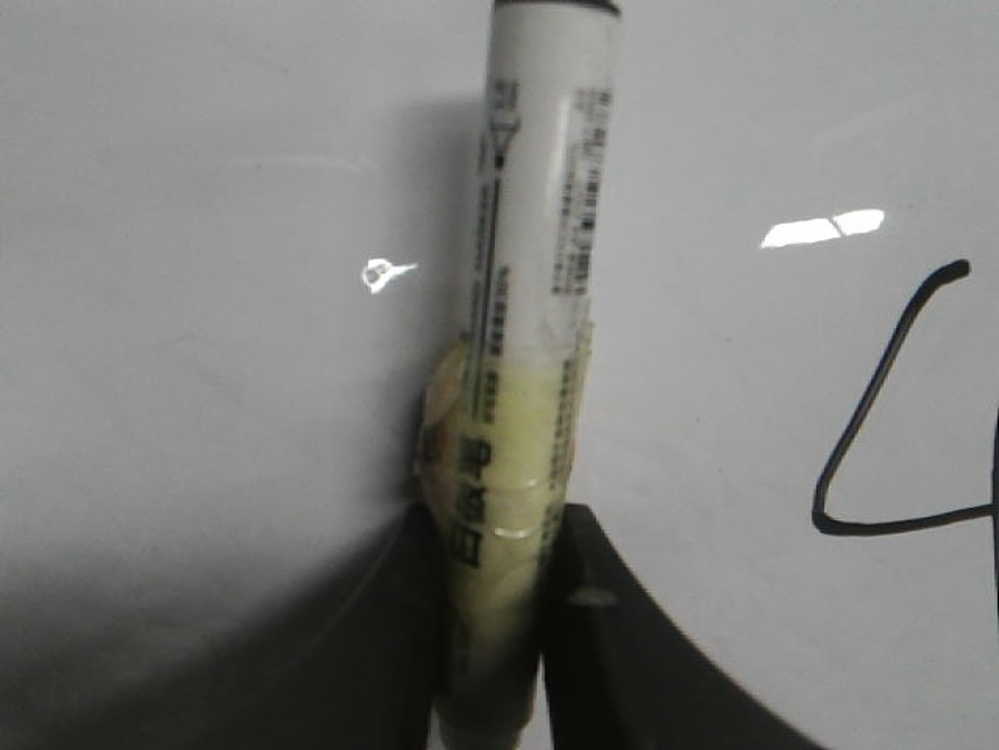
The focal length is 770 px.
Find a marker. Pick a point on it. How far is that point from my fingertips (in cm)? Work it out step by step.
Where the fingertips would meet: at (497, 562), depth ~ 11.6 cm
Marker: at (494, 461), depth ~ 9.8 cm
Ahead = object depth - fingertip depth = 9.8 - 11.6 = -1.8 cm
Right of the fingertips ~ 0.0 cm
Down from the fingertips ~ -1.8 cm
Total distance = sqrt(ahead**2 + right**2 + down**2) = sqrt((-1.8)**2 + 0.0**2 + (-1.8)**2) = 2.5 cm
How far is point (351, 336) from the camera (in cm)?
12.3
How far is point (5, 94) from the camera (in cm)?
11.2
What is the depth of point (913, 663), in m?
0.157
